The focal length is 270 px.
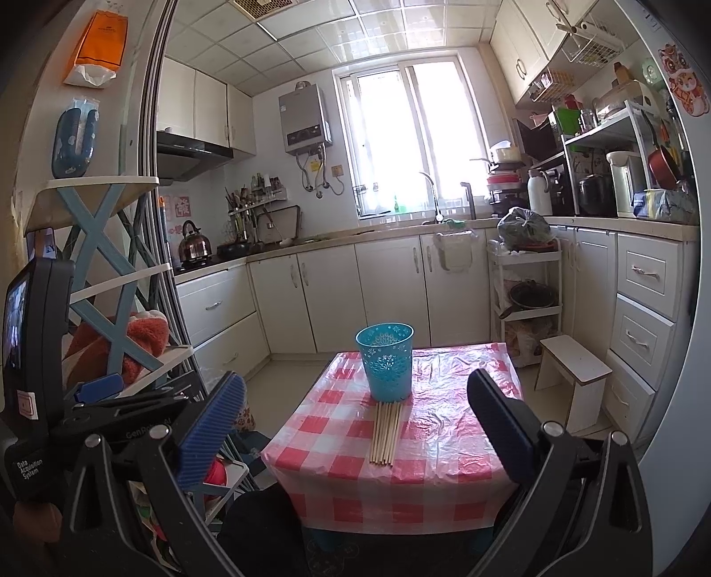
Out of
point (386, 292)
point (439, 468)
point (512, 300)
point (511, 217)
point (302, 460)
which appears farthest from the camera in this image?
point (386, 292)

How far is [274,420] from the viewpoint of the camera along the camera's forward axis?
4.157ft

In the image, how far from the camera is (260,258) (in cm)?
172.6

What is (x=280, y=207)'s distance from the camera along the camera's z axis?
2.148m

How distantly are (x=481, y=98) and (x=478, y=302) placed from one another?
1.616m

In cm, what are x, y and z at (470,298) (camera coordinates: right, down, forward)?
(65.7, 0.5, 147.0)

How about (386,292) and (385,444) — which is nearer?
(385,444)

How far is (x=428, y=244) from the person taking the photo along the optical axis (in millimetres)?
1456

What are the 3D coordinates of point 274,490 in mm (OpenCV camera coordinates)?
(-176, 419, 465)

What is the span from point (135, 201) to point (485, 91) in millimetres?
2343

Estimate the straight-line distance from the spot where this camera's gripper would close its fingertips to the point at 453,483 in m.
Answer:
0.372

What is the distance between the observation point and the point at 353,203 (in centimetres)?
203.8

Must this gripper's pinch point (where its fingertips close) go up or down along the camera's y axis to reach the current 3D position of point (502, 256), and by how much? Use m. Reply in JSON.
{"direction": "up", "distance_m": 0.225}

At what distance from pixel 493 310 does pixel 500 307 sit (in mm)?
90

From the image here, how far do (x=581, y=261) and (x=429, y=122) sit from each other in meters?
1.574

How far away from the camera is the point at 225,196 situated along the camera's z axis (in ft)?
6.952

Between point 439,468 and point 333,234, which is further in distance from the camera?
point 333,234

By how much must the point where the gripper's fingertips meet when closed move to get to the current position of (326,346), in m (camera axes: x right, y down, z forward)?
(-0.191, 0.290, 1.661)

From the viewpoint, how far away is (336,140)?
192.2 centimetres

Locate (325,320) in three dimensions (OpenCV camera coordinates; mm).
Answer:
(-194, 147, 1738)

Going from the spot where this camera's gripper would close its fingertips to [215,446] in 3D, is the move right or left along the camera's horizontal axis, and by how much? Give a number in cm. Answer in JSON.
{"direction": "left", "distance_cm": 5.5}

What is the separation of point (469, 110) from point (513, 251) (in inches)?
55.38

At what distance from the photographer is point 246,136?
6.315 feet

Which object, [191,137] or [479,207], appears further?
[479,207]

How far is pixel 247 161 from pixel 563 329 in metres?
2.673

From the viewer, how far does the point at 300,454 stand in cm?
46.5

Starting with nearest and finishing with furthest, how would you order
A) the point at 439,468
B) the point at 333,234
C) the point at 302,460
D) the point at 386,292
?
the point at 439,468
the point at 302,460
the point at 386,292
the point at 333,234
